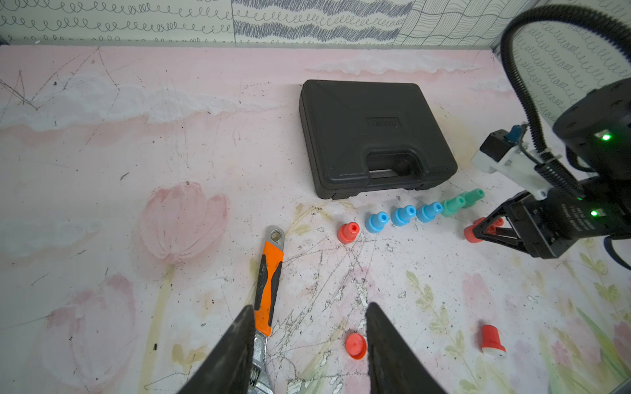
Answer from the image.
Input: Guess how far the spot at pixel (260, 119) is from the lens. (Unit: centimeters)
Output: Approximately 39.4 centimeters
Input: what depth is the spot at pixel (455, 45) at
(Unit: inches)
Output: Approximately 26.4 inches
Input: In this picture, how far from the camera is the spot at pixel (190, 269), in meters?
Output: Approximately 0.279 meters
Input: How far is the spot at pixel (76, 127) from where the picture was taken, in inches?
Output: Approximately 12.7 inches
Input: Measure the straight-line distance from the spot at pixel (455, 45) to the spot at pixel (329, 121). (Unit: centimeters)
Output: Approximately 61.5 centimeters
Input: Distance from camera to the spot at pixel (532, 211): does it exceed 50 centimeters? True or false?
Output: False
